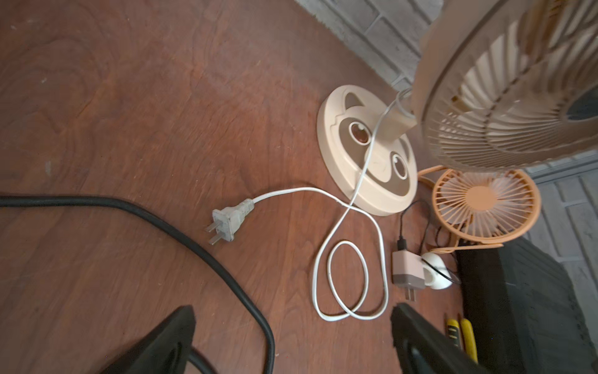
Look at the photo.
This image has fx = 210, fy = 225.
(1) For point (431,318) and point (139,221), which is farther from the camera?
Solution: Point (431,318)
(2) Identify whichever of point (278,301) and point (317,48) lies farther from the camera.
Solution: Point (317,48)
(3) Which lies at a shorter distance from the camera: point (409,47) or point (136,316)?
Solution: Point (136,316)
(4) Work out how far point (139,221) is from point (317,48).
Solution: 369mm
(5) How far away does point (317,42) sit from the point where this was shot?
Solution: 377mm
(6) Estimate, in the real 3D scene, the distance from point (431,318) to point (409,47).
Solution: 457mm
